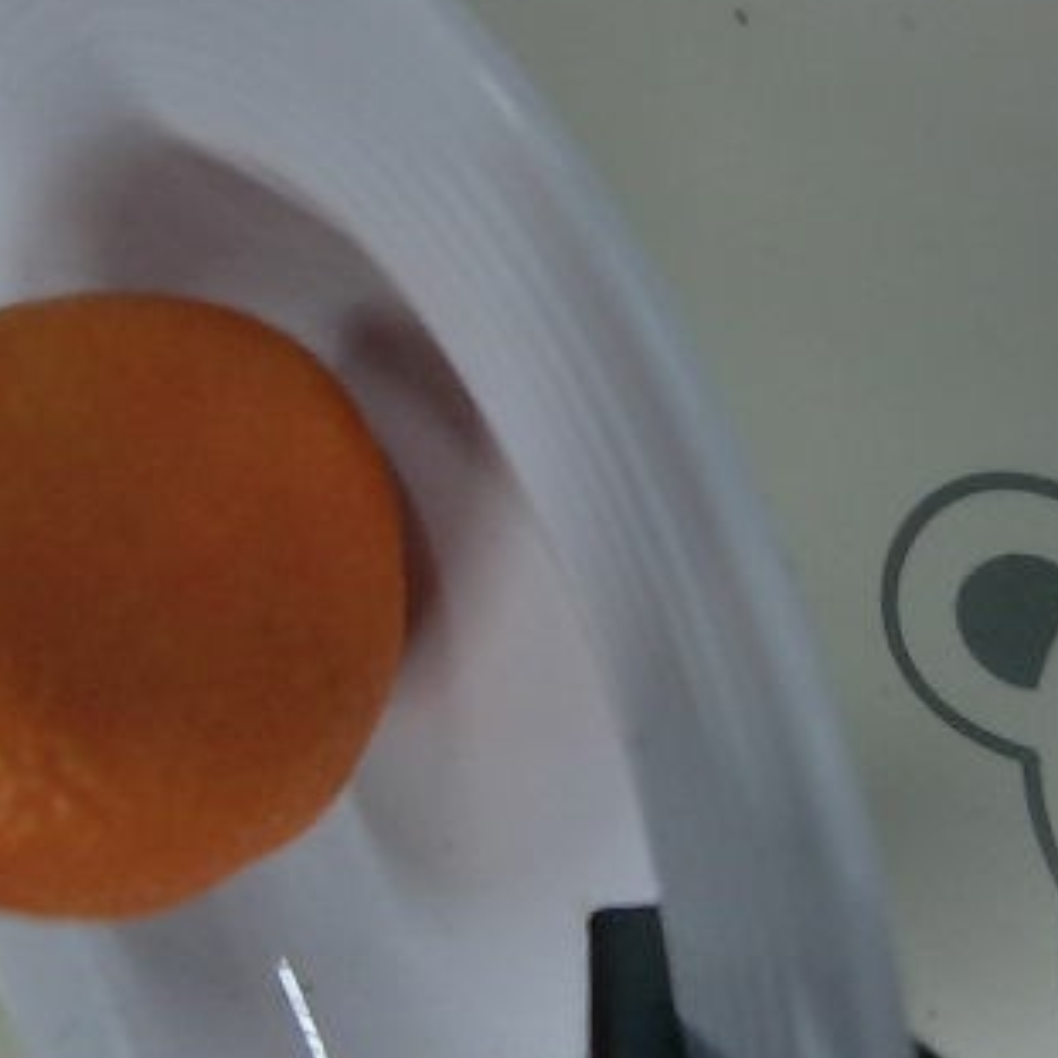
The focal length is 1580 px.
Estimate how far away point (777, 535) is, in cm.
19.4
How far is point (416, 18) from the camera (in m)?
0.188
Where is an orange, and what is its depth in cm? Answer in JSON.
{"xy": [86, 590], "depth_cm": 13.6}
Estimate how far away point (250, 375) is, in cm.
15.7
